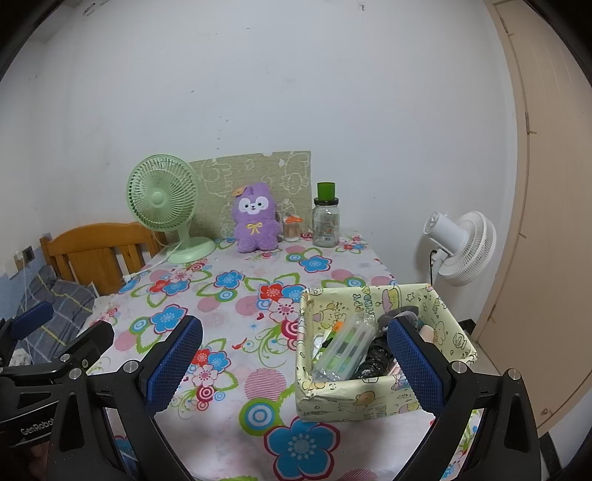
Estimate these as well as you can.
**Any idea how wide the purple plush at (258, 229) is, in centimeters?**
12.6 centimeters

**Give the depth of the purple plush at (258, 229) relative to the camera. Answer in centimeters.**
65.6 centimeters

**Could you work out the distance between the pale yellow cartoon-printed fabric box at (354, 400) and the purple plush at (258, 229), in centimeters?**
54.9 centimeters

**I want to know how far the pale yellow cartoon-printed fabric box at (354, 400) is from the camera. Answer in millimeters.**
171 millimeters

